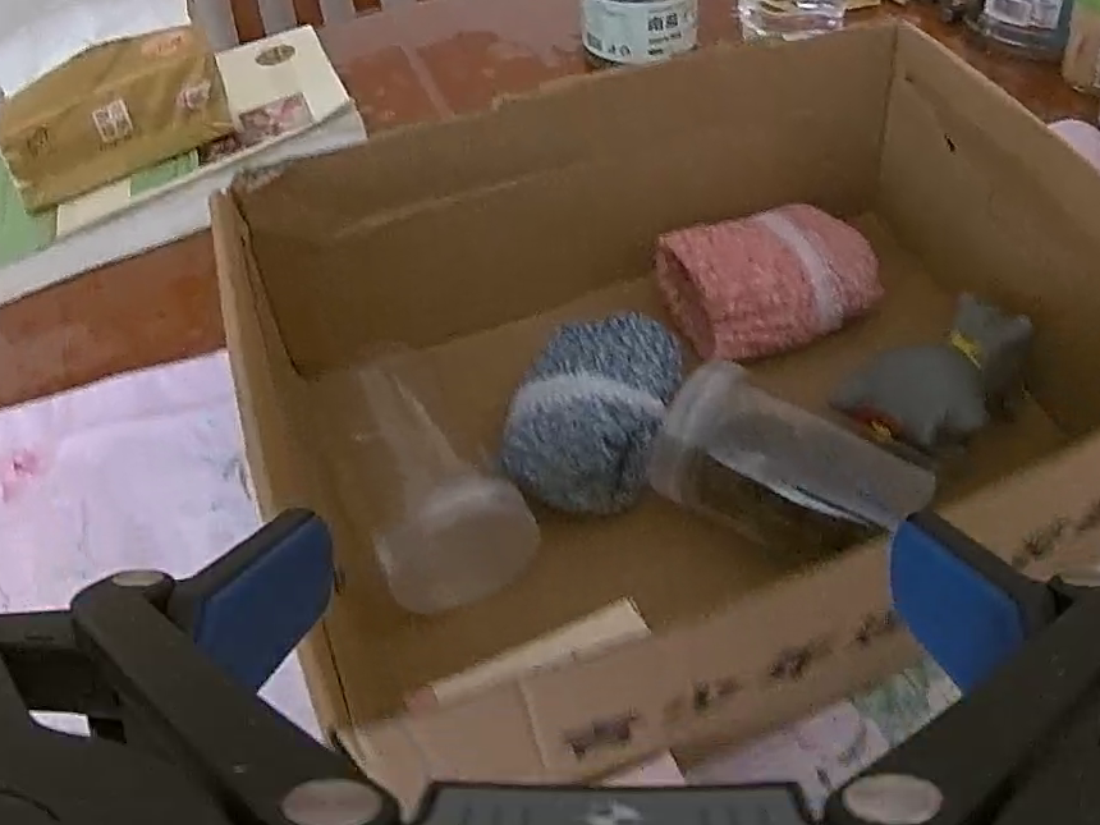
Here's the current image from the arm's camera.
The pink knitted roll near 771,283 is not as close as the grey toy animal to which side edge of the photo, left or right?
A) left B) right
B)
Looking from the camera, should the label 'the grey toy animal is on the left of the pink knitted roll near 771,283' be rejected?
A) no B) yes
B)
